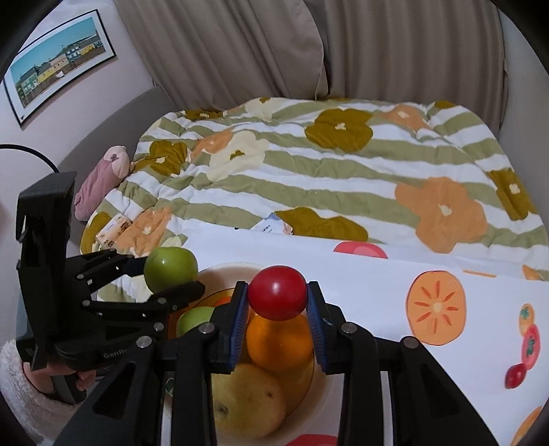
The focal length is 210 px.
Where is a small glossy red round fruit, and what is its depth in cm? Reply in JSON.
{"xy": [277, 291], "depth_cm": 10.4}
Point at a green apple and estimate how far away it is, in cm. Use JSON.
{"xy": [170, 267], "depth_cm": 16.4}
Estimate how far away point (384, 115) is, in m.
0.69
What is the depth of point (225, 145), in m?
0.79
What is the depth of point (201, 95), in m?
1.10
